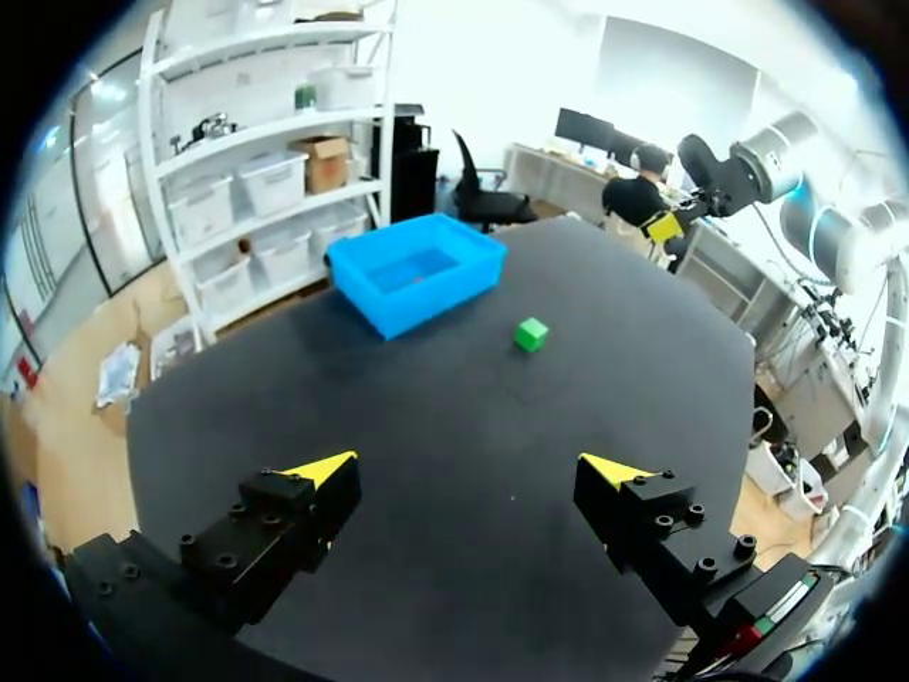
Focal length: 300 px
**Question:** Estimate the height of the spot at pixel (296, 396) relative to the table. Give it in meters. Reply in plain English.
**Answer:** It's 0.00 m up.

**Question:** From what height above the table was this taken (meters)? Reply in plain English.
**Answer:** The camera is at 0.28 m.

